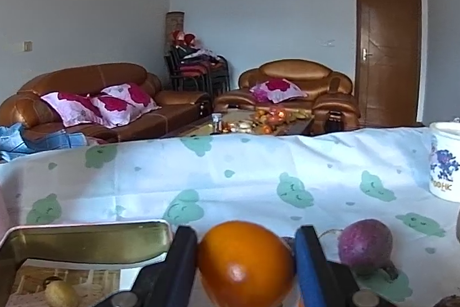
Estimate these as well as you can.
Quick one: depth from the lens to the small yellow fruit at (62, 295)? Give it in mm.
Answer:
I'd estimate 208 mm.
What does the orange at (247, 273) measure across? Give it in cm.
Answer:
Looks like 3.3 cm.
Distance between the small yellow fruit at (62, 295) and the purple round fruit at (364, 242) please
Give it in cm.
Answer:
Best guess: 24.3 cm.
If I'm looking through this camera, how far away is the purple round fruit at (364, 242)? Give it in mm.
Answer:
Maybe 263 mm.
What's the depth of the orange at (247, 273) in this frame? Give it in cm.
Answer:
About 10.6 cm.
